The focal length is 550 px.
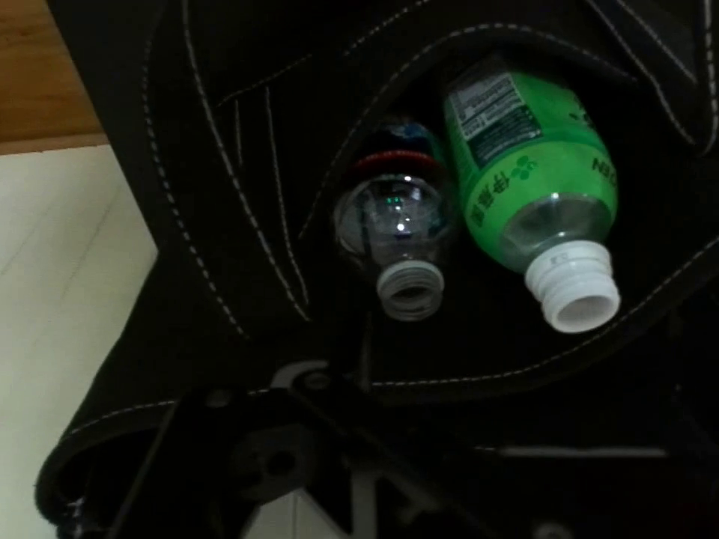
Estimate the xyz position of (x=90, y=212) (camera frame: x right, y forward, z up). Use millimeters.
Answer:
(-356, 770, 76)

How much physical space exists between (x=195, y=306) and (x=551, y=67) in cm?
21.2

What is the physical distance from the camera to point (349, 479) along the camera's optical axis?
0.102 meters

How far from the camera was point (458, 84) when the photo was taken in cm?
25.5

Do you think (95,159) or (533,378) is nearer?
(533,378)

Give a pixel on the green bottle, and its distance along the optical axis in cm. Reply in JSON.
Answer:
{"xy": [538, 158], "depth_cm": 20.4}

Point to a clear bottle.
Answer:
(404, 224)

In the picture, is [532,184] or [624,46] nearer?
[532,184]

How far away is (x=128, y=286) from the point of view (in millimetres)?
631

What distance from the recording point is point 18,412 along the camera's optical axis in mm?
507

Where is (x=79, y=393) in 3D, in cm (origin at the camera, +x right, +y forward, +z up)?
(-24.7, 51.6, -11.1)

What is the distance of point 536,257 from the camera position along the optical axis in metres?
0.201

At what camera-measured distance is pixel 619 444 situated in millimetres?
241

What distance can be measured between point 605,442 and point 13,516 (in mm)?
420

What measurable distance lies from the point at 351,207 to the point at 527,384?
111 mm

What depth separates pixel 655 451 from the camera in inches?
9.39

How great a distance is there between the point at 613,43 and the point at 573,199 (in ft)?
0.316

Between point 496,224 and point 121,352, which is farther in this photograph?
point 121,352

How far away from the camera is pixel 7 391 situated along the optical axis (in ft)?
1.732
